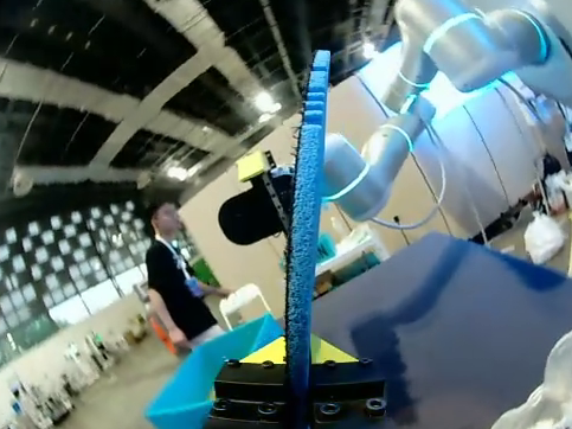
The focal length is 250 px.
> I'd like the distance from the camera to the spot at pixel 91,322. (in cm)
515.5
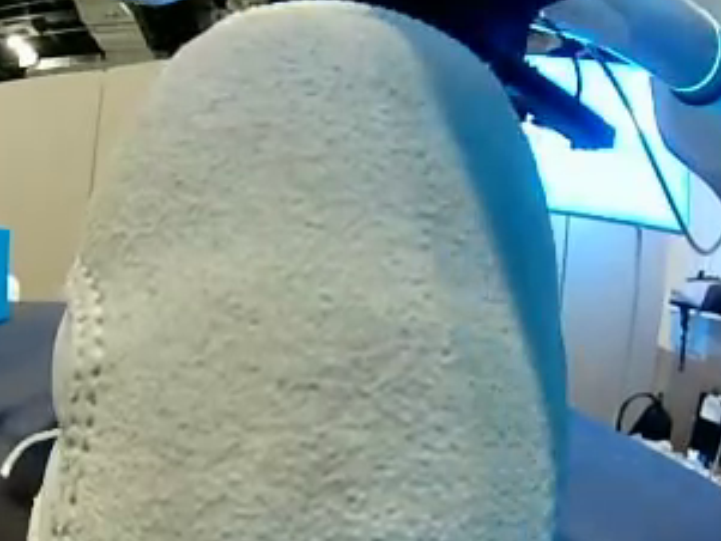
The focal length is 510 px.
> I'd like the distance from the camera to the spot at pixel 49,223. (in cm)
219.1
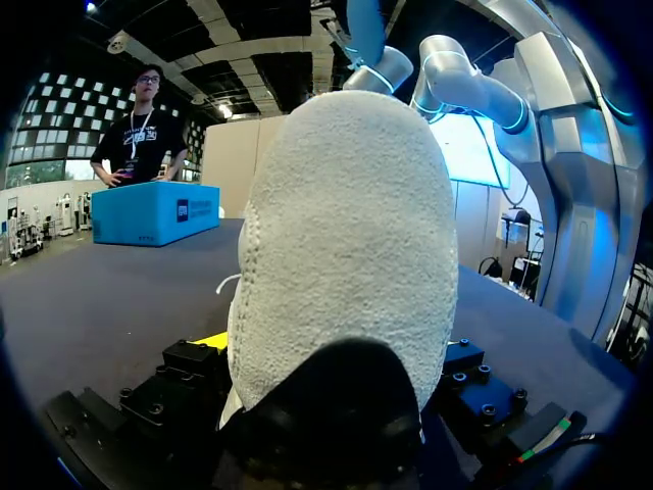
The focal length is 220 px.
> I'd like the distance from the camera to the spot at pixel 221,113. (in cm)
470.9
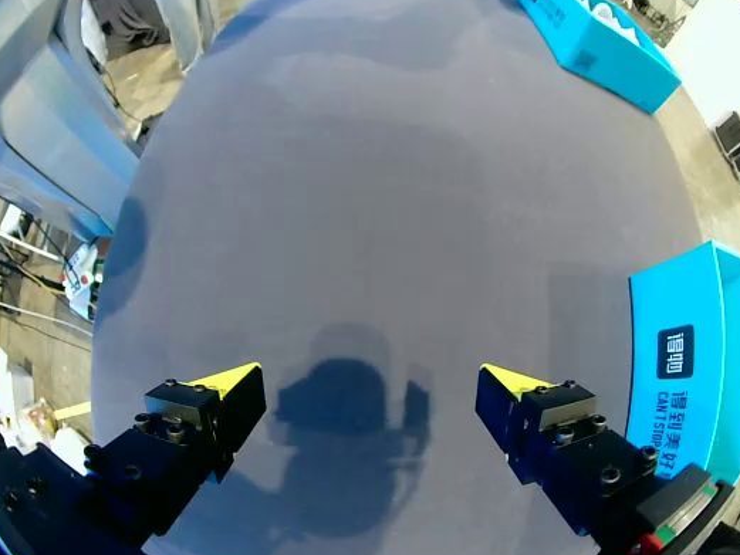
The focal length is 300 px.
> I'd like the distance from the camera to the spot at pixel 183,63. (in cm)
116.8
